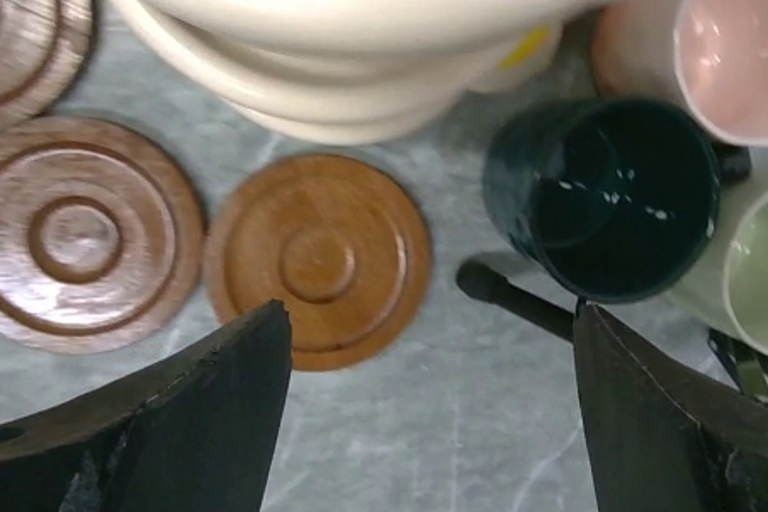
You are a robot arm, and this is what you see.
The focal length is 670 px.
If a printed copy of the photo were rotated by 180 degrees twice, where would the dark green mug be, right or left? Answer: right
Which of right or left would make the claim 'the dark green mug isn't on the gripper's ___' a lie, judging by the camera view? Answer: right
